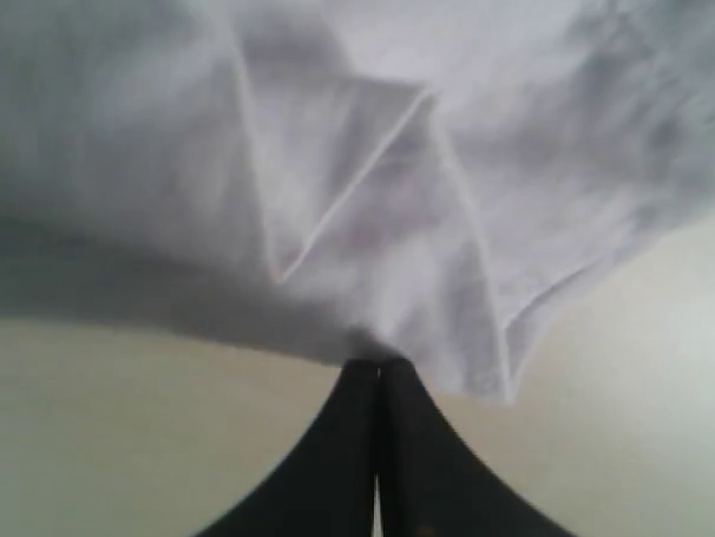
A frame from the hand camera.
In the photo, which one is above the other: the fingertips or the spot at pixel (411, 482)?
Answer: The fingertips appear above the spot at pixel (411, 482) in the photo.
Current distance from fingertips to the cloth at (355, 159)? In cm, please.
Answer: Looks like 4.8 centimetres.
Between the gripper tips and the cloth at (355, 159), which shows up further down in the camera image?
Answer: The gripper tips are further down in the camera image.
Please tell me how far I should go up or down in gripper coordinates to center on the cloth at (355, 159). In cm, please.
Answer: Move 4.5 centimetres up.
